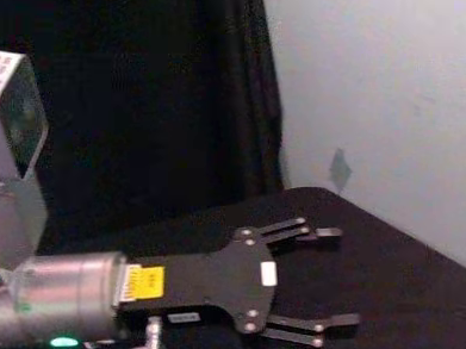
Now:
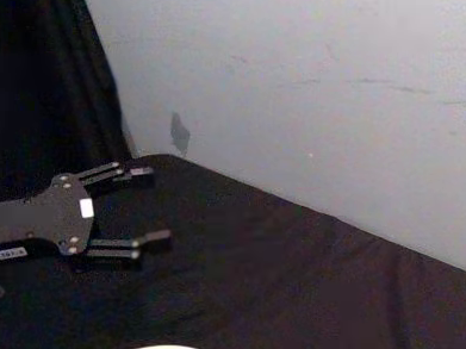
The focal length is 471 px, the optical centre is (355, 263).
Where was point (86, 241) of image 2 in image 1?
[265, 316]
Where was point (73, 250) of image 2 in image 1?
[250, 327]
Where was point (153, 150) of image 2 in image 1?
[307, 183]
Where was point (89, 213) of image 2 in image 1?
[272, 281]
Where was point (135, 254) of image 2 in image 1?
[318, 341]
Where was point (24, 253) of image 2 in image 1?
[196, 318]
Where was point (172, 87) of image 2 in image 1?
[342, 122]
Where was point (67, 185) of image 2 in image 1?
[249, 241]
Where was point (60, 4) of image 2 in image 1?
[246, 34]
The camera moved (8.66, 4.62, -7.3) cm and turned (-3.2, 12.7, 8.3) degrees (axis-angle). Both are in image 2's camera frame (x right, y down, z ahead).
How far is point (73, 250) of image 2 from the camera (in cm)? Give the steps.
Same point in image 1: (250, 327)
Lens distortion: small
Corrected for the turn = (250, 327) rotated by (3.2, -12.7, -8.3) degrees = (144, 328)
Disparity in y = 328 - 250 = 78 px
Pixels from centre = 328 - 263 = 65 px
Depth = (focal length * move down - pixels from centre * move ahead) / disparity = (471 * 4.62 - 65 * (-7.3)) / 78 = (2176.02 - (-474.5)) / 78 = 2650.52 / 78 = 34.0 cm
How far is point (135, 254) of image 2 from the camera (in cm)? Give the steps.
Same point in image 1: (318, 341)
Lens distortion: small
Corrected for the turn = (318, 341) rotated by (3.2, -12.7, -8.3) degrees = (221, 329)
Disparity in x = 221 - 135 = 86 px
Pixels from centre = 221 - 355 = -134 px
Depth = (focal length * move right - pixels from centre * move ahead) / disparity = (471 * 8.66 - (-134) * (-7.3)) / 86 = (4078.86 - 978.2) / 86 = 3100.66 / 86 = 36.1 cm
